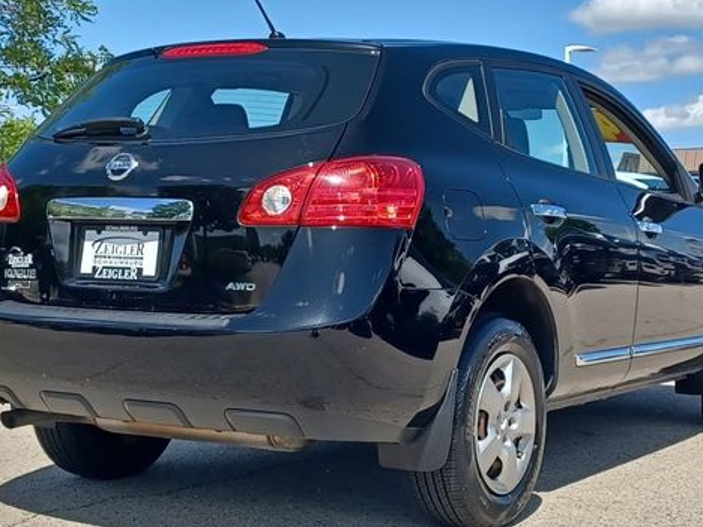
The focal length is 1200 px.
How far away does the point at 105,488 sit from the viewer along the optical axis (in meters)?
5.00

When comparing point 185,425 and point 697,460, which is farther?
point 697,460

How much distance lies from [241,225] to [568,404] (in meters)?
1.83

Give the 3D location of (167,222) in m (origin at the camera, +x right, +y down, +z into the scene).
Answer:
(-0.60, -0.13, 3.91)

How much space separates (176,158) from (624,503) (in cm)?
226

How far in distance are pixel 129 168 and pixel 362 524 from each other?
5.07 feet

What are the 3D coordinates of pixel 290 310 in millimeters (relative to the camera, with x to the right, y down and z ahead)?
(-187, 143, 3682)

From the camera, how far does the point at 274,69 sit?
4262 millimetres

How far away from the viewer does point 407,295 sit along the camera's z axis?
377cm

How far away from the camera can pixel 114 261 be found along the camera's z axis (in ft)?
13.0

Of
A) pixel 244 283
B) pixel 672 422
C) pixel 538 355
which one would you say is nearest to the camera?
pixel 244 283

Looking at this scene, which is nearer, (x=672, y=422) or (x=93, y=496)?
(x=93, y=496)

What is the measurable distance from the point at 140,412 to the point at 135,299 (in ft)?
1.24

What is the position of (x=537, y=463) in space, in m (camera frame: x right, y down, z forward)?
(0.70, 0.75, 4.51)

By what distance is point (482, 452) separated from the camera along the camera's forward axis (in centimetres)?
420

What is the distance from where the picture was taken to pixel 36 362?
13.3 feet

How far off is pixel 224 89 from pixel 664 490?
2.48m

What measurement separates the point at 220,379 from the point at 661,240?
2582 mm

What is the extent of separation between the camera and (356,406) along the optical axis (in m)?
3.74

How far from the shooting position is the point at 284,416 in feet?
12.3

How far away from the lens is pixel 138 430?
13.8 ft

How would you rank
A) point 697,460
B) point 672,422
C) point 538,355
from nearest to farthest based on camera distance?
point 538,355
point 697,460
point 672,422
